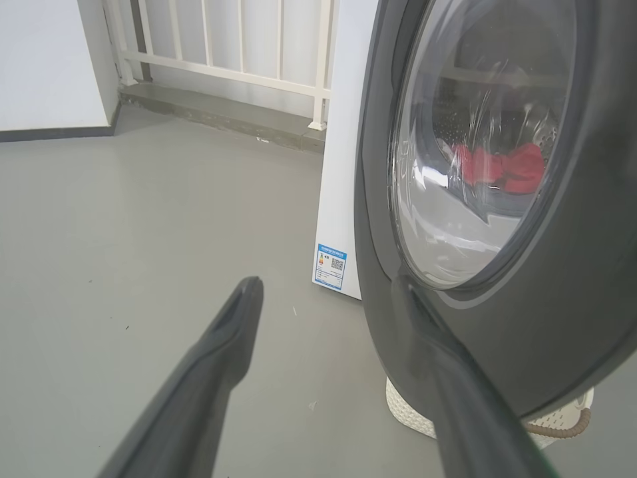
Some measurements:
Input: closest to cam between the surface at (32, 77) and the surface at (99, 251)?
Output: The surface at (99, 251).
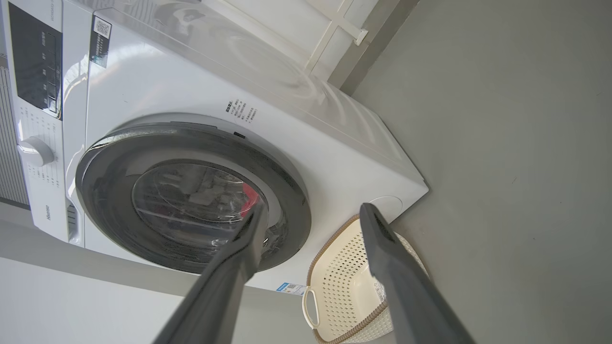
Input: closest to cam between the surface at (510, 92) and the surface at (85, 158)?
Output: The surface at (85, 158).
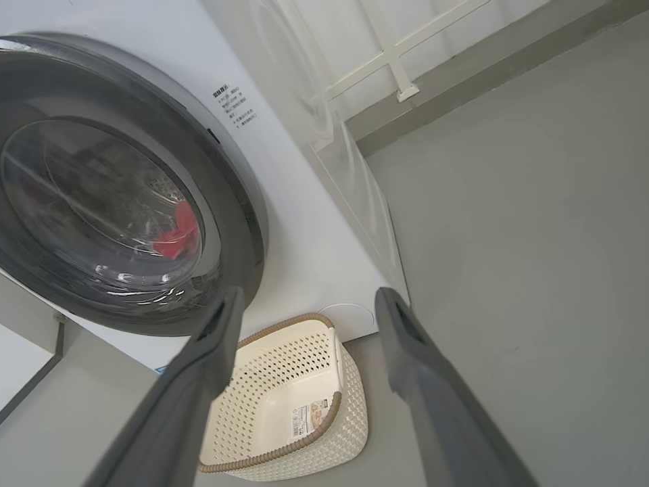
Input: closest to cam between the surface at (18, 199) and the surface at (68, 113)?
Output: The surface at (68, 113).
